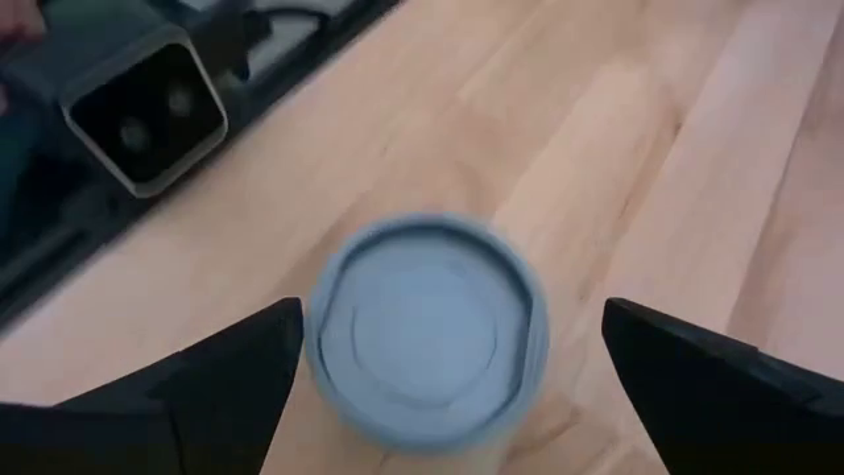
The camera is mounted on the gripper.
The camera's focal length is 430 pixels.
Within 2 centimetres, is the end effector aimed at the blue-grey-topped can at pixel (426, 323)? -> yep
